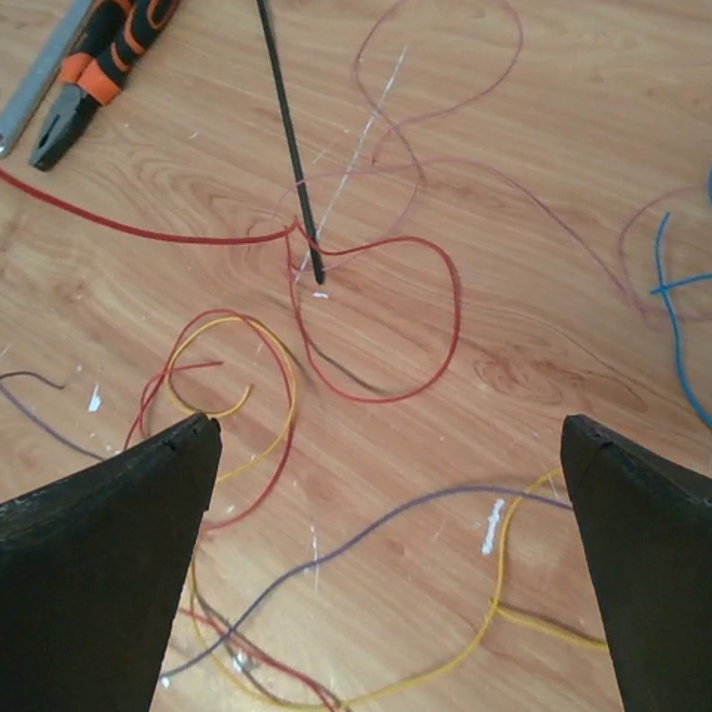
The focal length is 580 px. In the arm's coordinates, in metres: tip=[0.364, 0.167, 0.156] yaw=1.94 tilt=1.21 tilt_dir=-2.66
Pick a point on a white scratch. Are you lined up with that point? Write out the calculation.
White scratch: at (500, 503)
Spot straight below the gripper: (462, 482)
Offset right in the image ≈ 0.019 m
Offset up in the image ≈ -0.010 m
Image right, in the arm's axes = (cos(yaw), sin(yaw)) = (cos(1.94), sin(1.94)) = (-0.361, 0.933)
Image up, in the arm's axes = (-sin(yaw), cos(yaw)) = (-0.933, -0.361)
Move = offset right × image right + offset up × image up = 0.019 × (-0.361, 0.933) + (-0.010) × (-0.933, -0.361) = (0.002, 0.021) m
New position = tip + move = (0.364, 0.167) + (0.002, 0.021) = (0.366, 0.188) m
Length of the move = √(0.002² + 0.021²) = 0.021 m
Lined up (within 0.02 m)? 0.021 ≥ 0.02, so no
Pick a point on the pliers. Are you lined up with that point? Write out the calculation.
Pliers: at (123, 28)
Spot straight below the gripper: (462, 482)
Offset right in the image ≈ -0.232 m
Offset up in the image ≈ 0.328 m
Image right, in the arm's axes = (cos(yaw), sin(yaw)) = (cos(1.94), sin(1.94)) = (-0.361, 0.933)
Image up, in the arm's axes = (-sin(yaw), cos(yaw)) = (-0.933, -0.361)
Move = offset right × image right + offset up × image up = -0.232 × (-0.361, 0.933) + 0.328 × (-0.933, -0.361) = (-0.222, -0.335) m
New position = tip + move = (0.364, 0.167) + (-0.222, -0.335) = (0.142, -0.168) m
Length of the move = √((-0.222)² + (-0.335)²) = 0.402 m
Lined up (within 0.02 m)? 0.402 ≥ 0.02, so no
